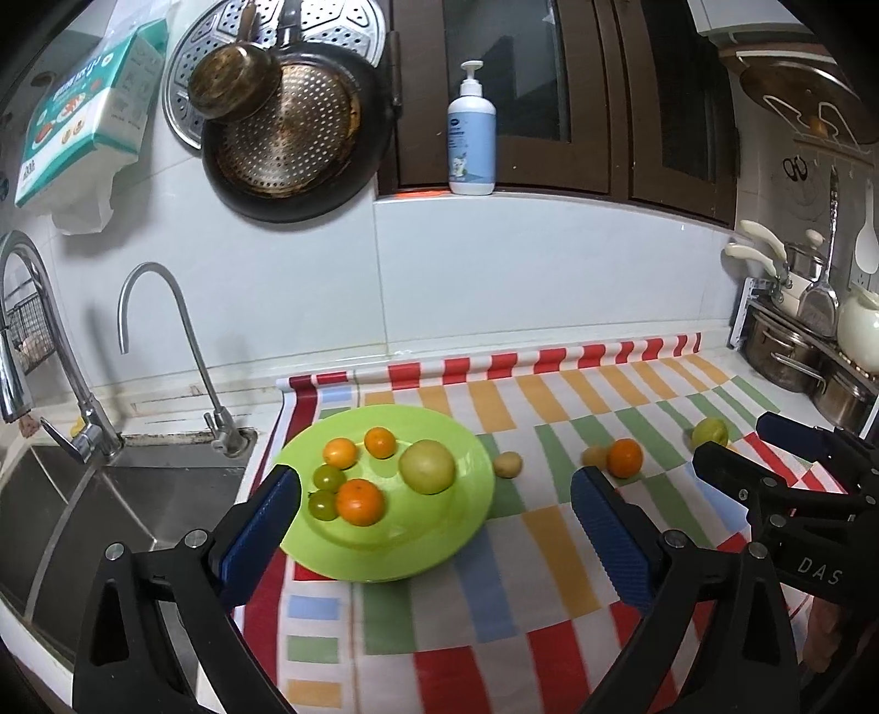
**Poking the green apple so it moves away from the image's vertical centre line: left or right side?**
Left

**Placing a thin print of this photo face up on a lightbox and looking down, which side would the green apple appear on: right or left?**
Right

